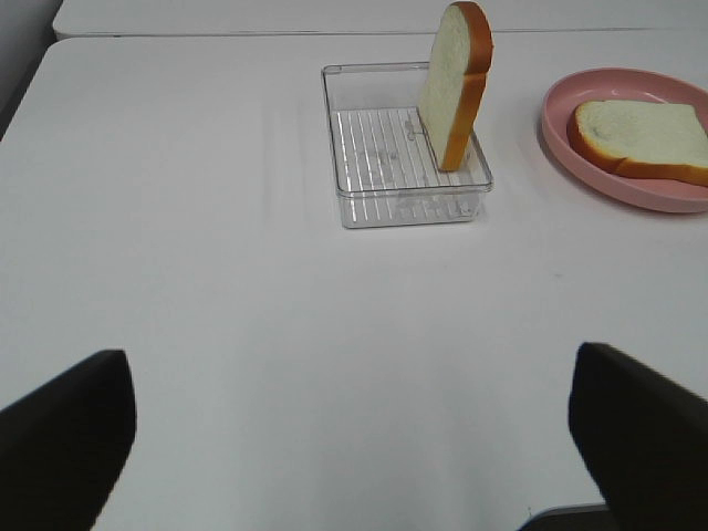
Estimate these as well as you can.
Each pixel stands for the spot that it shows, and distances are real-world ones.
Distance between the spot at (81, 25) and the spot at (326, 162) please 402 mm
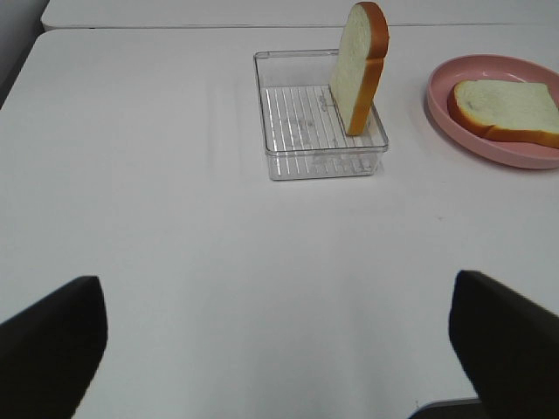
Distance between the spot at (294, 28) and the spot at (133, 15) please 265 mm
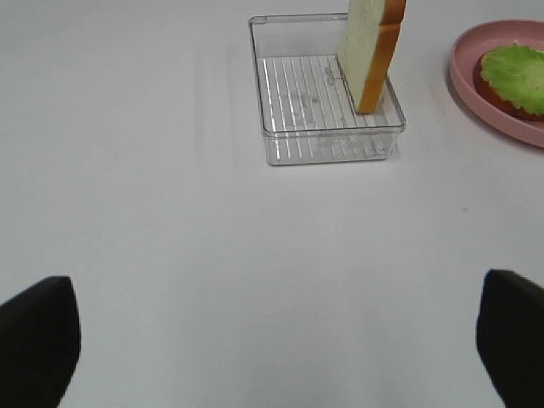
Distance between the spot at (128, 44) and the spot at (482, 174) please 423 mm
